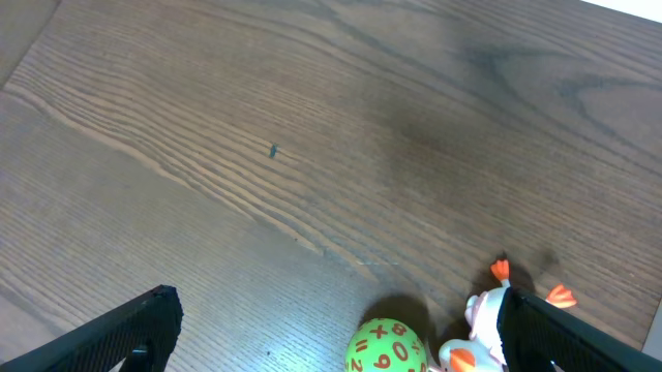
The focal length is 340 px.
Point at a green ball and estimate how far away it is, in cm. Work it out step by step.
Location: (388, 349)
Endpoints: (348, 345), (423, 345)
Size in the image = 423 - 348 = 75 px
True size ~ 5.9 cm
Distance = focal length * true size / size in the image = 340 * 5.9 / 75 = 26.7 cm
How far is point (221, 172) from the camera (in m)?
0.359
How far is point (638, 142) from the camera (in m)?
0.312
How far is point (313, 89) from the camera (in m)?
0.366
